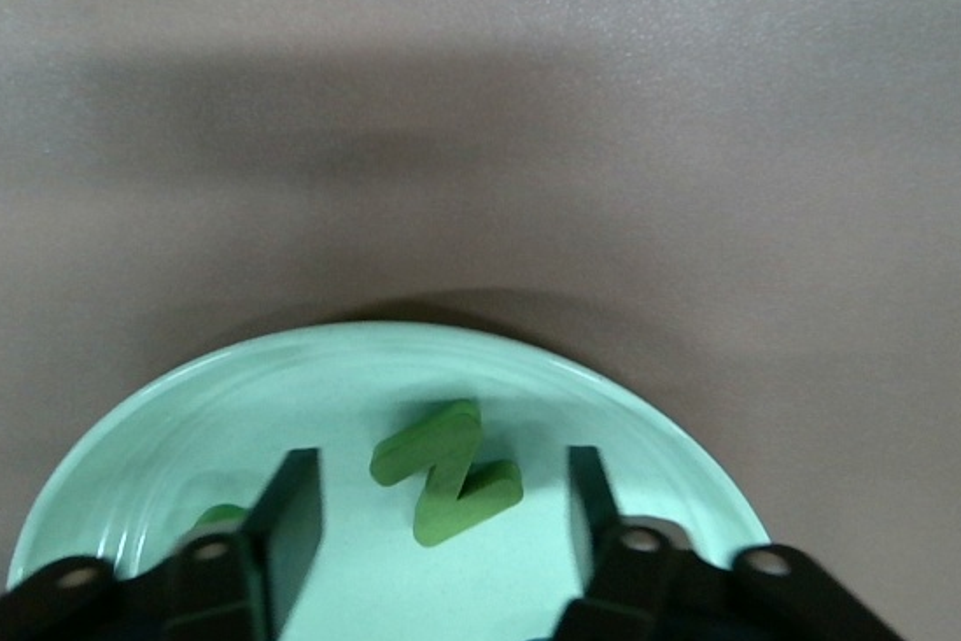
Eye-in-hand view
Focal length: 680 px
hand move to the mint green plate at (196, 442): left 6.3 cm, up 0.5 cm, forward 0.9 cm
